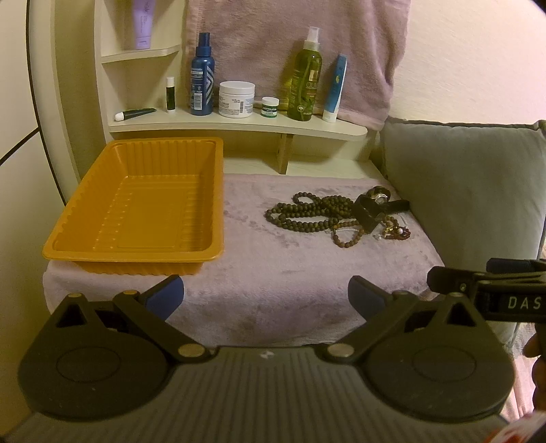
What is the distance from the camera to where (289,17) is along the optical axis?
34.6 centimetres

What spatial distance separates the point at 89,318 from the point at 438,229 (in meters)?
0.469

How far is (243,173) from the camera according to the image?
465mm

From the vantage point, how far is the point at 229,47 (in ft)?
1.236

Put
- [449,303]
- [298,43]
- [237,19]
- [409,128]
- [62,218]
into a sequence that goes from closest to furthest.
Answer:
[449,303], [62,218], [237,19], [298,43], [409,128]

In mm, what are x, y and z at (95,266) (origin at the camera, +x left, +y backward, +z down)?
(200, -242, 60)

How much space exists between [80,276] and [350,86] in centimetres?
55.7

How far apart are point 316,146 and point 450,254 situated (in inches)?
14.17

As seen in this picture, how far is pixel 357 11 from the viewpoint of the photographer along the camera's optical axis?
0.333 m

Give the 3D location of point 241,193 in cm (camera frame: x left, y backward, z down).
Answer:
(4.2, -41.0, -3.4)

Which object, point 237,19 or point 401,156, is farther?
point 401,156

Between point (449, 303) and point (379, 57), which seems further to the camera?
point (379, 57)

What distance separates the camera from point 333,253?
0.337 m

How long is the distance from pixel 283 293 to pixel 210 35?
0.429m

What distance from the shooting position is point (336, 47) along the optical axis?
1.283 ft

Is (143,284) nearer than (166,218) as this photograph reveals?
Yes

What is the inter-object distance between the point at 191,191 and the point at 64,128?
35.3 cm

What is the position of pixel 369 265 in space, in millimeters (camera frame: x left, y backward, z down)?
(-141, -328, 70)

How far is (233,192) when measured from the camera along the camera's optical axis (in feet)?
1.352

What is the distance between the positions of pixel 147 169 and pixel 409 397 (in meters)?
0.460

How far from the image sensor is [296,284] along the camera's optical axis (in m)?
0.294

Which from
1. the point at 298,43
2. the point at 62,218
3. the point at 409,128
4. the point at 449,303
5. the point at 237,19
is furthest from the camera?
the point at 409,128

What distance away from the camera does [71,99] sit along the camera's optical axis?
386mm
